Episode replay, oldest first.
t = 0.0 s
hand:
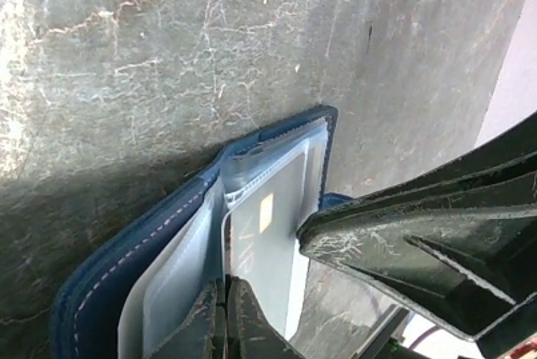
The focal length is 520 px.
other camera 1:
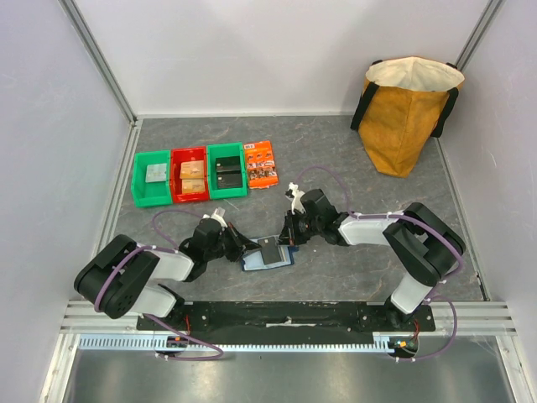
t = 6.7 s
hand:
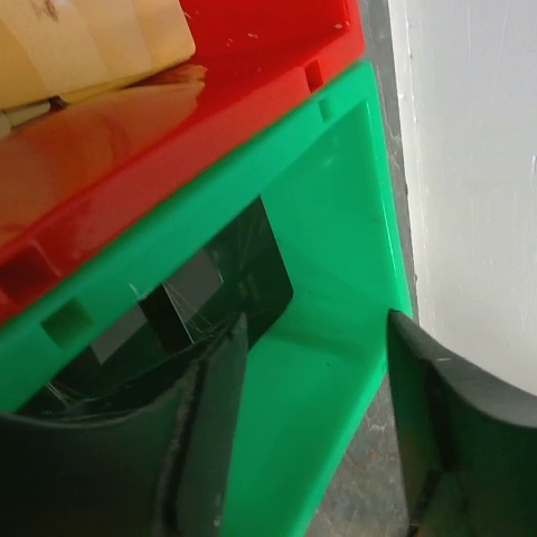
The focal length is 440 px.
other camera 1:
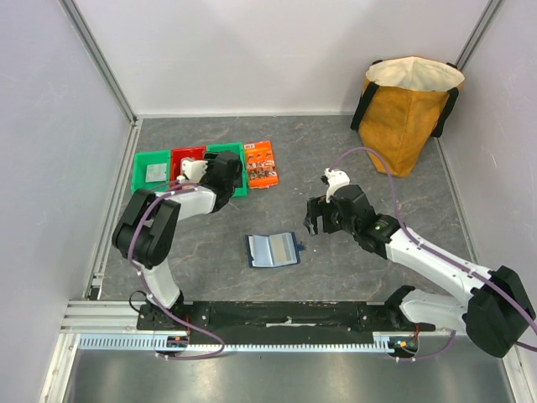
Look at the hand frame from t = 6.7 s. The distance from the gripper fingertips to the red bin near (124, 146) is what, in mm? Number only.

84

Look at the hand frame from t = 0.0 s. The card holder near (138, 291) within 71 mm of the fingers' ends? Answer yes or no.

Yes

